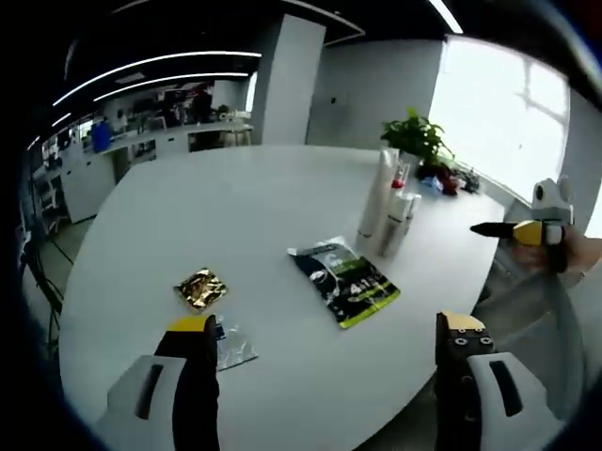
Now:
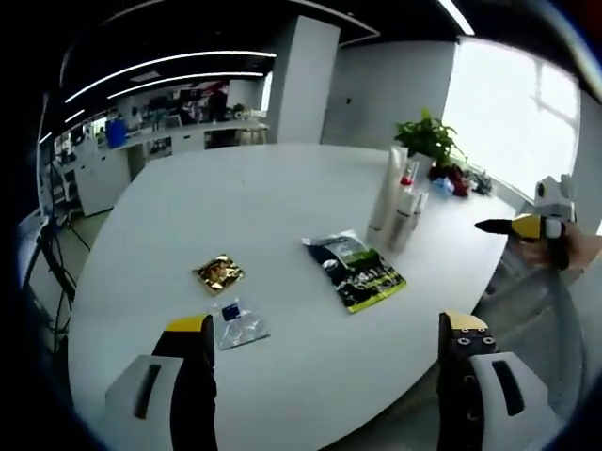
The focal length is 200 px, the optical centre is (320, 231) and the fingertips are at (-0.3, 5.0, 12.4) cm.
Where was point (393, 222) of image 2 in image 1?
[384, 227]
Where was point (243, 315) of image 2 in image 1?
[229, 335]
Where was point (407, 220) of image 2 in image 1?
[399, 225]
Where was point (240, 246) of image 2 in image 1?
[224, 258]
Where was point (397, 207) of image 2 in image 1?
[388, 211]
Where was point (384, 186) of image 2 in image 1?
[374, 190]
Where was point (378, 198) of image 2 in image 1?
[368, 203]
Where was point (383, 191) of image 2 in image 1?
[373, 195]
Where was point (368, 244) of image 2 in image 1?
[358, 252]
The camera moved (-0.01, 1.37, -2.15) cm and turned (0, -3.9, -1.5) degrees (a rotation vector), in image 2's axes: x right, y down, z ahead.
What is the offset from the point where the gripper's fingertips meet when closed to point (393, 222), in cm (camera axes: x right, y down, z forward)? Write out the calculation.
Match in image 1: (384, 227)
Lens distortion: small
Corrected for the turn = (384, 227) rotated by (0, 3.9, 1.5) degrees = (399, 229)
Parallax in y = 229 − 222 = 7 px, too small to triangulate
Depth ≈ 33.5 cm
Right of the camera ≈ 12.8 cm
Down from the camera ≈ -1.6 cm
From the fingertips = (right, down, depth) − fingertips = (12.8, -1.6, 33.5) − (-0.3, 5.0, 12.4) = (13.1, -6.6, 21.1) cm
If I closed now, would that point be between the fingertips? no
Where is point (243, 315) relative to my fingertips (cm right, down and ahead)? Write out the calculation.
Match in image 1: (229, 335)
Lens distortion: too large to triangulate
Depth ≈ 21.3 cm
Right of the camera ≈ -9.3 cm
Down from the camera ≈ 10.2 cm
From the fingertips = (right, down, depth) − fingertips = (-9.3, 10.2, 21.3) − (-0.3, 5.0, 12.4) = (-9.0, 5.2, 8.9) cm
If I closed now, would that point be between the fingertips? no
